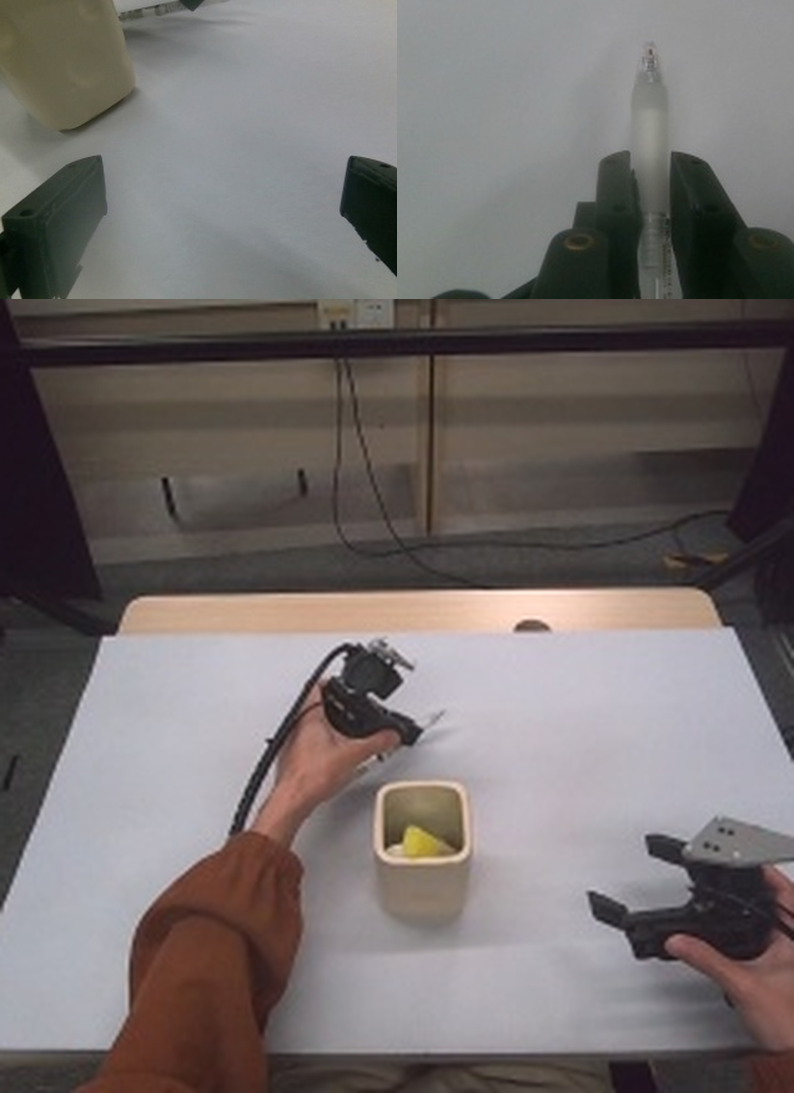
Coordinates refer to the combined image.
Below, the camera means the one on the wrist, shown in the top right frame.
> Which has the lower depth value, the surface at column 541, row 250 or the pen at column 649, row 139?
the pen at column 649, row 139
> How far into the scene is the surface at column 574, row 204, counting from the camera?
12.9 cm
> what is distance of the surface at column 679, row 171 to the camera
8.8 cm
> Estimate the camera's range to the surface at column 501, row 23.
15.7 cm
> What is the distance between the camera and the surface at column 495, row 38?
15.4 cm
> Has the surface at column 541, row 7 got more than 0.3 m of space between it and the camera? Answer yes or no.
no
